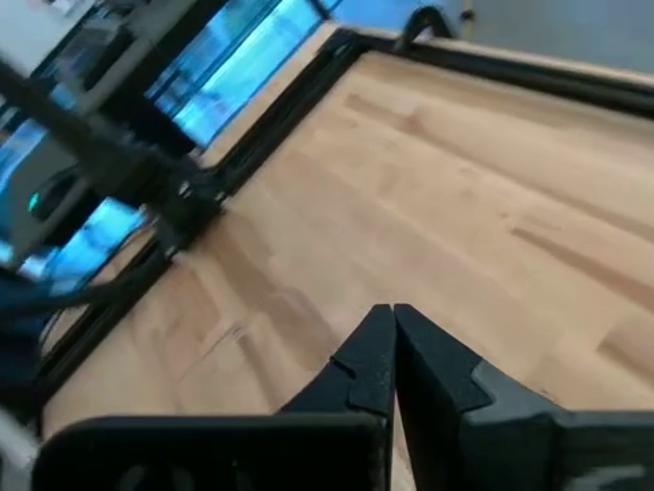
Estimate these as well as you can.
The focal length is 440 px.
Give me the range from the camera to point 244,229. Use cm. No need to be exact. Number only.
61
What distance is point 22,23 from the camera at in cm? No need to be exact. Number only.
254
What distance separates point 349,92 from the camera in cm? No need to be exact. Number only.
64
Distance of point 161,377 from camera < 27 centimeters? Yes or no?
No
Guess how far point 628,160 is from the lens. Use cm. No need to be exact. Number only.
34
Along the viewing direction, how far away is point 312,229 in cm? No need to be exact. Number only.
53
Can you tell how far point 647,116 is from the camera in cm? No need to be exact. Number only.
35
